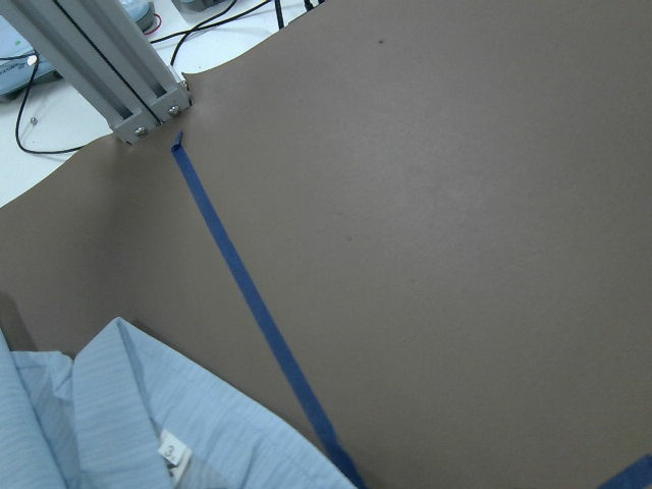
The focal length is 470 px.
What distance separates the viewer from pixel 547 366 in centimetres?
24.5

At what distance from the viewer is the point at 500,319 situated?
0.262m

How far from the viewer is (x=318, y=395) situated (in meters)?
0.270

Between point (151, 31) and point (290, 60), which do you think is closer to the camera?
point (290, 60)

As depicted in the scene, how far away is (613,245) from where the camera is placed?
0.263 m

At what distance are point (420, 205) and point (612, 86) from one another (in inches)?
5.84

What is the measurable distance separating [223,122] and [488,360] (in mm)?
269

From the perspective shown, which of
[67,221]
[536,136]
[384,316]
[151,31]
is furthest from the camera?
[151,31]

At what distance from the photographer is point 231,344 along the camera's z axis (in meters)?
0.298

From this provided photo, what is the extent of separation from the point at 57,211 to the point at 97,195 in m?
0.038

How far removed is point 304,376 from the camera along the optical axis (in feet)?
0.909

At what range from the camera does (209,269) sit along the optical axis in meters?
0.327

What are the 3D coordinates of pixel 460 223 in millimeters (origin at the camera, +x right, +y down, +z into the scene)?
(83, -12, 293)

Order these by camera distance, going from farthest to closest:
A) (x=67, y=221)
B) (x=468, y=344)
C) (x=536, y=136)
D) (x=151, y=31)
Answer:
(x=151, y=31), (x=67, y=221), (x=536, y=136), (x=468, y=344)

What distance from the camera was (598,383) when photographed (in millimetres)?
235

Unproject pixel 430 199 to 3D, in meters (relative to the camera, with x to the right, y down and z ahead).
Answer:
(0.067, -0.028, 0.306)

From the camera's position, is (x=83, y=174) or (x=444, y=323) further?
(x=83, y=174)

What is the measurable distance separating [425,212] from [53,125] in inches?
21.24

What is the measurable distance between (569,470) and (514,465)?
0.079 feet

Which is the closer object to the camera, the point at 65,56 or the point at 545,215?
the point at 545,215

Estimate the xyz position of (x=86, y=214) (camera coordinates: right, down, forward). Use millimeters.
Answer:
(-195, -23, 381)

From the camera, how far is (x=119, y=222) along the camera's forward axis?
36.8 centimetres

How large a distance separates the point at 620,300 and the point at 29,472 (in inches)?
14.38
